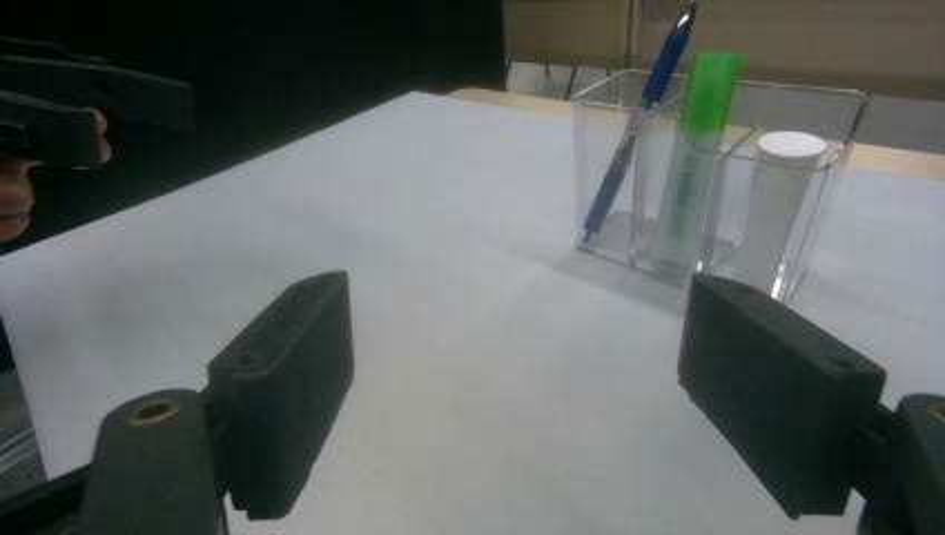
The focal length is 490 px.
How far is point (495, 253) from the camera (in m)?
0.339
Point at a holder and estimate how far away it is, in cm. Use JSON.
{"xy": [765, 188], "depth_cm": 22.0}
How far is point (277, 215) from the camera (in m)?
0.427
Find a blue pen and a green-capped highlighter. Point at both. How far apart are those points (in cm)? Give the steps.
Blue pen: pixel (678, 39), depth ≈ 26.1 cm
Green-capped highlighter: pixel (714, 67), depth ≈ 25.3 cm
Gap across the image ≈ 2.4 cm
Depth gap = 26.1 − 25.3 = 0.8 cm
Straight-line distance = √(gap across the image² + depth gap²) = √(2.4² + 0.8²) = 2.5 cm
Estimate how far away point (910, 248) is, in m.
0.287
